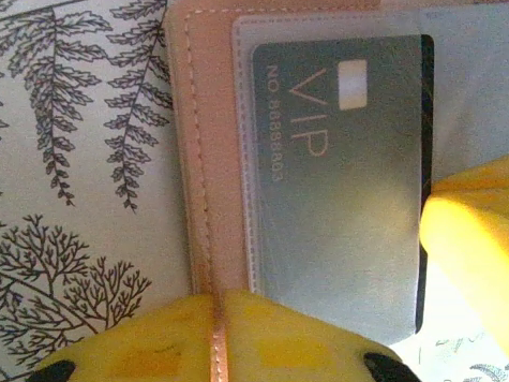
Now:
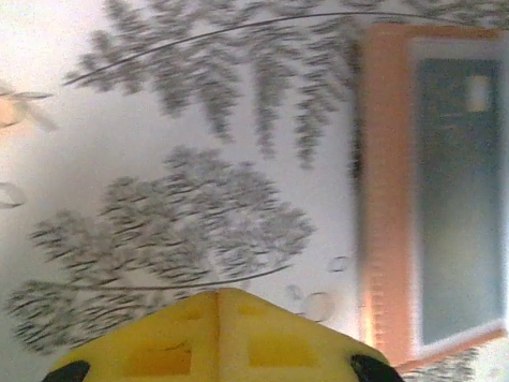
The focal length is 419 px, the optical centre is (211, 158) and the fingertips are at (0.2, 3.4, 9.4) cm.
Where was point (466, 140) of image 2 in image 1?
[342, 146]
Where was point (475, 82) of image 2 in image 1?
[347, 70]
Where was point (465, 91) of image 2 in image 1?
[333, 84]
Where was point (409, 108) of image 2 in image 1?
[248, 113]
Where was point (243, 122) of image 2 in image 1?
[15, 164]
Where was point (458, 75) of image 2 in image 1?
[320, 63]
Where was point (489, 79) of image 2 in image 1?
[369, 65]
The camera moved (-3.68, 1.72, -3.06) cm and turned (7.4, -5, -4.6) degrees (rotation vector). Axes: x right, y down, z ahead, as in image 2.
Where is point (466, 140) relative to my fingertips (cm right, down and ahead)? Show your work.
In image 1: (342, 146)
Lens distortion: small
Without the rotation = (342, 146) rotated by (-7.4, 5, 4.6) degrees = (383, 213)
Shift in x = 383 − 466 = -83 px
Pixels from centre = 383 − 211 = 172 px
Depth = (focal length × move right − pixels from centre × move ahead) ÷ shift = (419 × (-3.68) − 172 × (-3.06)) ÷ (-83) = (-1541.92 − (-526.32)) ÷ (-83) = -1015.6 ÷ (-83) = 12.2 cm
Right of the camera = (x − centre x) × depth ÷ focal length = (466 − 211) × 12.2 ÷ 419 = 7.4 cm
Down from the camera = (y − centre y) × depth ÷ focal length = (140 − 158) × 12.2 ÷ 419 = -0.5 cm
Offset = (right, down, depth) − fingertips = (7.4, -0.5, 12.2) − (0.2, 3.4, 9.4) = (7.2, -3.9, 2.8) cm
Is that point where the fingertips would close? no
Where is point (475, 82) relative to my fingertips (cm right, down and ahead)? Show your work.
In image 1: (347, 70)
Lens distortion: small
Without the rotation = (347, 70) rotated by (-7.4, 5, 4.6) degrees = (391, 136)
Shift in x = 391 − 475 = -84 px
Pixels from centre = 391 − 211 = 180 px
Depth = (focal length × move right − pixels from centre × move ahead) ÷ shift = (419 × (-3.68) − 180 × (-3.06)) ÷ (-84) = (-1541.92 − (-550.8)) ÷ (-84) = -991.12 ÷ (-84) = 11.8 cm
Right of the camera = (x − centre x) × depth ÷ focal length = (475 − 211) × 11.8 ÷ 419 = 7.4 cm
Down from the camera = (y − centre y) × depth ÷ focal length = (82 − 158) × 11.8 ÷ 419 = -2.1 cm
Offset = (right, down, depth) − fingertips = (7.4, -2.1, 11.8) − (0.2, 3.4, 9.4) = (7.2, -5.5, 2.4) cm
Is that point where the fingertips would close? no
